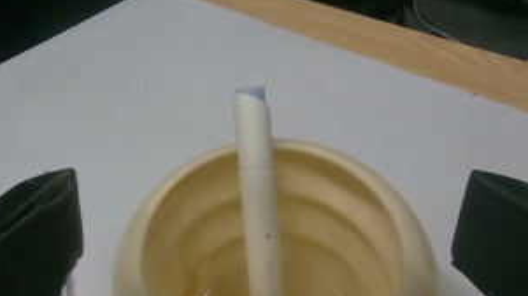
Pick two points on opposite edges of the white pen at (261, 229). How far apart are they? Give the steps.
Actual span ~ 1.1 cm
Opposite edges: (245, 231), (278, 228)
Apparent span = sqrt((278 - 245)**2 + (231 - 228)**2) = 33 px
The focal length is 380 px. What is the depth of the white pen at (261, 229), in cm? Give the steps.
Distance = focal length * actual span / apparent span = 380 * 1.1 / 33 = 12.7 cm
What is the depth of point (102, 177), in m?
0.277
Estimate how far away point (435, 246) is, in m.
0.211
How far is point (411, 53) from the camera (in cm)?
36.8
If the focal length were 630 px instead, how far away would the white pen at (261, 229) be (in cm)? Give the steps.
Distance = focal length * actual span / apparent span = 630 * 1.1 / 33 = 21.0 cm
